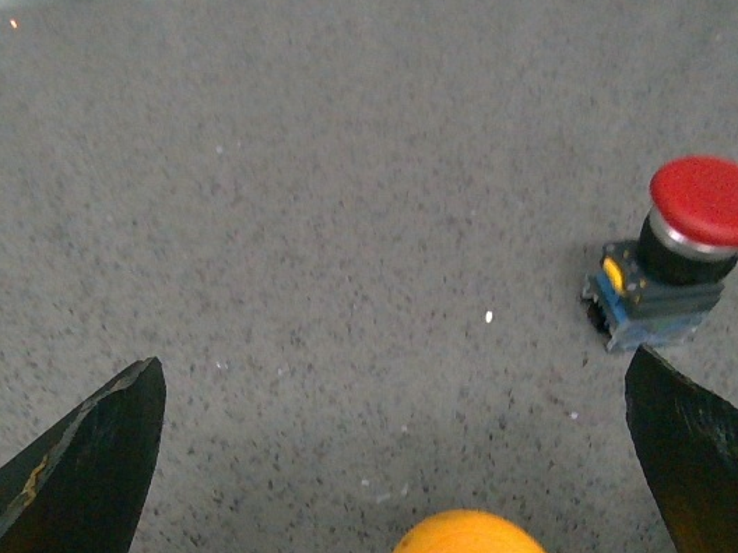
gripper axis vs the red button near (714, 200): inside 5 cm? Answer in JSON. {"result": false}
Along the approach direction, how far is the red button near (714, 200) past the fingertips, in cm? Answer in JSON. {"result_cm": 7.7}
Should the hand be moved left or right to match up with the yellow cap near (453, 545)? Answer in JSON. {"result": "right"}
